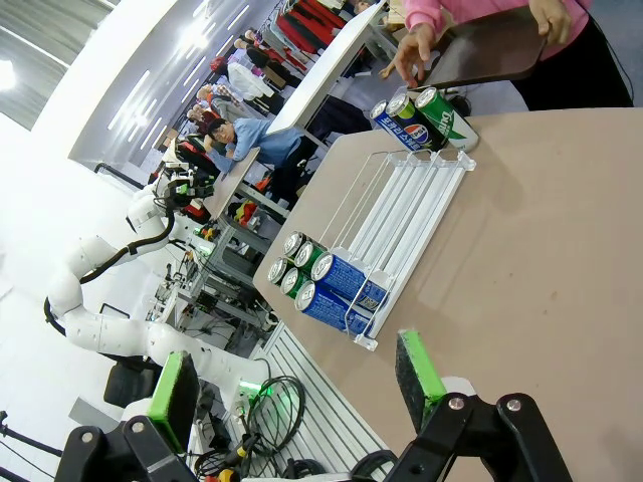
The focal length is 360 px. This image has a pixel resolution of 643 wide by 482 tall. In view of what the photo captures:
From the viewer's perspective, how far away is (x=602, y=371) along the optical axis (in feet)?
0.94

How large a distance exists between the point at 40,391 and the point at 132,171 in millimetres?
3336

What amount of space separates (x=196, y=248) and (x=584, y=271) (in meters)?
2.68

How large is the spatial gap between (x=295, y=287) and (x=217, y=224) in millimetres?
2470

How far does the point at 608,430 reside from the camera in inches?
9.69

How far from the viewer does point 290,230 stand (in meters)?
1.17

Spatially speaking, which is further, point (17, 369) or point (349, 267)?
point (17, 369)

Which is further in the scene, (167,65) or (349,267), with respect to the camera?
(167,65)

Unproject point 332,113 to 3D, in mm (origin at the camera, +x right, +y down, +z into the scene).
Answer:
(81, -1076, 2766)

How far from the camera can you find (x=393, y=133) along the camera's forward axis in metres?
0.75

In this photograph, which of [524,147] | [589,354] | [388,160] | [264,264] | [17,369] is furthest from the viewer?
[17,369]

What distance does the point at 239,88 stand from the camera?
4.42m

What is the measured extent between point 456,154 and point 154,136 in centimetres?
525.3

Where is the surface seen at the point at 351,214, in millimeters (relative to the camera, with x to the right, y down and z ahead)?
(72, -86, 893)

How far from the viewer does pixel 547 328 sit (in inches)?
14.45

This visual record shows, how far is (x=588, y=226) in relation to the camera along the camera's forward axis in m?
0.38

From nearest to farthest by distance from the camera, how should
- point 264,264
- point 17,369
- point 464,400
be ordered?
point 464,400 < point 264,264 < point 17,369

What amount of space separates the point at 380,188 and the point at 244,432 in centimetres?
81.4

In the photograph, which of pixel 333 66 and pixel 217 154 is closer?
pixel 333 66

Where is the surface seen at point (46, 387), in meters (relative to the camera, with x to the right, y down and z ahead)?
(-2.935, 1.471, 2.890)

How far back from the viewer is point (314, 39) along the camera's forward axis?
368.2 centimetres

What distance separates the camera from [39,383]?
2854mm

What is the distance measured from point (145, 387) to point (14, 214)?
8.965 ft
